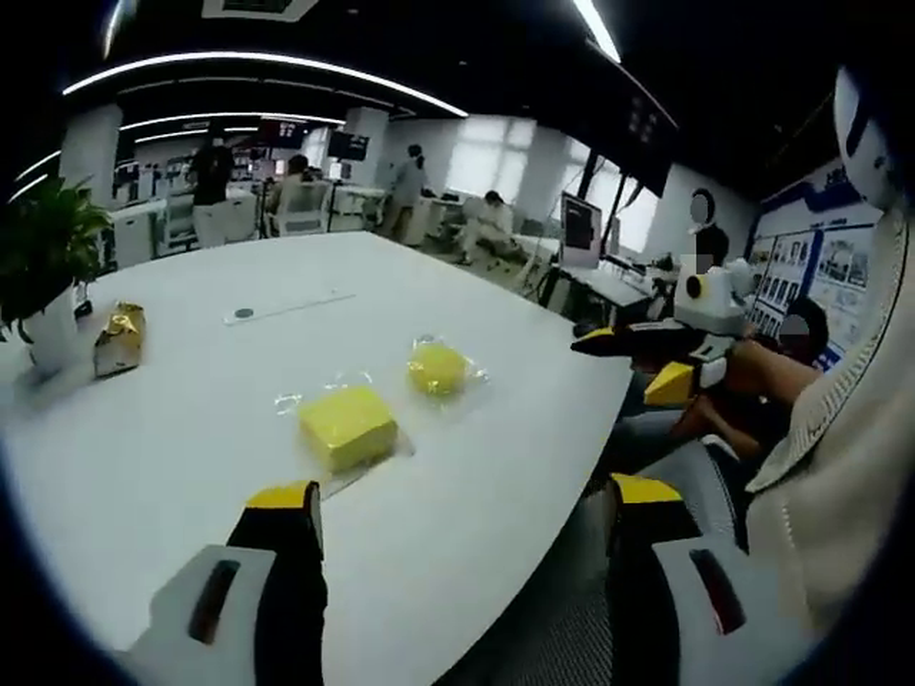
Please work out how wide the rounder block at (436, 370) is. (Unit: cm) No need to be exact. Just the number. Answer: 8
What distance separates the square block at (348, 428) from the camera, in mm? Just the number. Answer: 277
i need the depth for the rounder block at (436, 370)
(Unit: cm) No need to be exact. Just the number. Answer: 40
